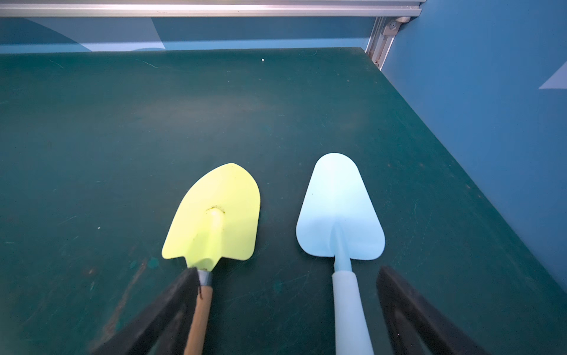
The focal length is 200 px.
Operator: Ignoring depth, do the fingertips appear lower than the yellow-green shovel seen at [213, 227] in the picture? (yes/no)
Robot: Yes
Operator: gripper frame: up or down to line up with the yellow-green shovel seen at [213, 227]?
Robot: down
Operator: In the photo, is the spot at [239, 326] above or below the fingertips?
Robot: Below
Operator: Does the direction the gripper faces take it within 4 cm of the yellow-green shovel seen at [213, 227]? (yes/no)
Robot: No
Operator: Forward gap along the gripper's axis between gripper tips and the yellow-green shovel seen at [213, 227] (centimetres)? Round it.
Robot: 6
